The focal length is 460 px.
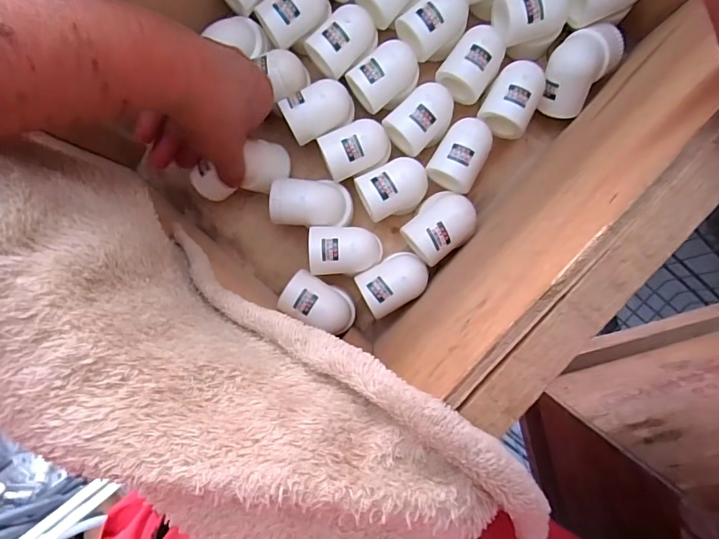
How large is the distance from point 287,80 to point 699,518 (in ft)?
1.162

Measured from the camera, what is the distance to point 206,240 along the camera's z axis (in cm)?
38.5

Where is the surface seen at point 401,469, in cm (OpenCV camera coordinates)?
(1.1, 5.3, 12.2)

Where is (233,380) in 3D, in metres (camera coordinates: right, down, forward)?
(-0.041, 0.036, 0.148)

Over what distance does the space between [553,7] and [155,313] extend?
33.3cm

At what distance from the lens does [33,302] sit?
0.420ft

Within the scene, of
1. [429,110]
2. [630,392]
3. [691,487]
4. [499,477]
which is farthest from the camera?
[630,392]

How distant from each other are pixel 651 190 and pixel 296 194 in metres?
0.242

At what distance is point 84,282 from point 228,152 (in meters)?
0.139

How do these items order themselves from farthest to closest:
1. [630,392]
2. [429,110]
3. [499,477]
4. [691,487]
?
[630,392]
[429,110]
[691,487]
[499,477]

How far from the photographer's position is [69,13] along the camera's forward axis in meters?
0.158

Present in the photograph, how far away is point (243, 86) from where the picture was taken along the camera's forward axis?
0.800 ft

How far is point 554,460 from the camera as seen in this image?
0.447 m

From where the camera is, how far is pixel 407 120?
0.327 metres

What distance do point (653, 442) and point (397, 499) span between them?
276 mm

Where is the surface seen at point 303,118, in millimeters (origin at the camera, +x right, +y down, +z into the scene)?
(-41, -108, 327)

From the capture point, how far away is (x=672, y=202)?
0.124 metres

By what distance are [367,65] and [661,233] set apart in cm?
25.7

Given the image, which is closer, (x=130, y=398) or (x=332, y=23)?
(x=130, y=398)

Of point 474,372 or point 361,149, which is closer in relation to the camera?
point 474,372

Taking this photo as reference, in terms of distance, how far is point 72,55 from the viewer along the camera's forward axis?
0.514 feet

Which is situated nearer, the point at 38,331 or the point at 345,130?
the point at 38,331

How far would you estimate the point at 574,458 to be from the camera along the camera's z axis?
39.7 centimetres
